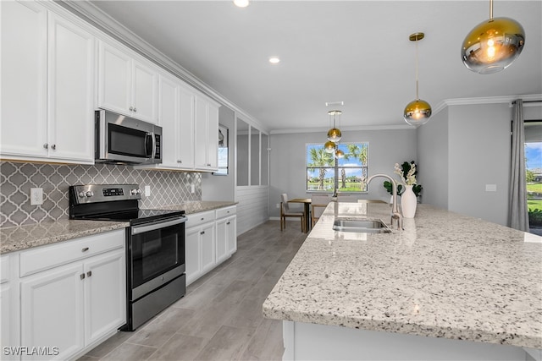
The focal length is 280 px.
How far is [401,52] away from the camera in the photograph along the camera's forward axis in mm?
3229

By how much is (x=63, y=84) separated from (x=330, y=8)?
6.97ft

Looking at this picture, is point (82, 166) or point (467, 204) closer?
point (82, 166)

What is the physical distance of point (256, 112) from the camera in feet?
20.3

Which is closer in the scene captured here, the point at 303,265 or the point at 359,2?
the point at 303,265

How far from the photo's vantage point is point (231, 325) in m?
2.29

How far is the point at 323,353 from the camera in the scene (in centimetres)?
79

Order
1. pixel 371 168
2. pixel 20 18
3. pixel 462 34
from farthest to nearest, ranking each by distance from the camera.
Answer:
pixel 371 168 → pixel 462 34 → pixel 20 18

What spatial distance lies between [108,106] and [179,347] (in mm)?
1906

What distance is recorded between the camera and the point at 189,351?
1.94m

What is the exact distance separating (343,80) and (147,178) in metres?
2.98

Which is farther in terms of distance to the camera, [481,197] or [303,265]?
[481,197]

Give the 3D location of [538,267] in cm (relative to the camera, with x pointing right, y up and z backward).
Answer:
(99, -32, -105)

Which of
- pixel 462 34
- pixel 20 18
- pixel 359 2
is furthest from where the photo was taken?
pixel 462 34

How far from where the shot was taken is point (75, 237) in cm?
172

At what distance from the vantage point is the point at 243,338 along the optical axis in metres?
2.11

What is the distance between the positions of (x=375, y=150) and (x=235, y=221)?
4.99 meters

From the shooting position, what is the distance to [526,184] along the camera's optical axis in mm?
4930

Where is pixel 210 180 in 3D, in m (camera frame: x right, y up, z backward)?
(-1.04, 0.00, -4.88)

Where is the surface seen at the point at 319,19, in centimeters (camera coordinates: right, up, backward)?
(44, 146, -256)

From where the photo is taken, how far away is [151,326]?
2.26 metres

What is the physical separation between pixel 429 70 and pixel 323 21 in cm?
199

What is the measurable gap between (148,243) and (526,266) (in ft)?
7.64
